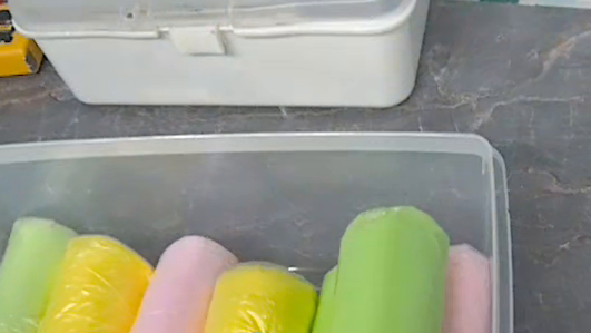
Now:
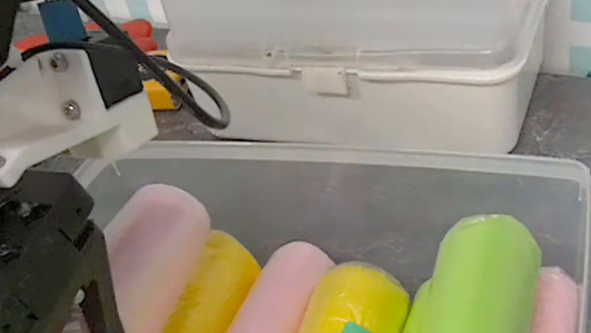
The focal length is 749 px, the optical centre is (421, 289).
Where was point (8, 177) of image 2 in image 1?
moved
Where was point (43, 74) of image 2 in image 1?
moved
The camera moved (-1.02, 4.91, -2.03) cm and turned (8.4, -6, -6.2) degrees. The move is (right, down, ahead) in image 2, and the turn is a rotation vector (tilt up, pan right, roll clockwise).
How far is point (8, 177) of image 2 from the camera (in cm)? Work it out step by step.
Match in image 1: it moved, so can't triangulate
Depth ≈ 27.8 cm
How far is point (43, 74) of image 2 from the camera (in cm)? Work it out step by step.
Match in image 1: it moved, so can't triangulate
Depth ≈ 30.3 cm
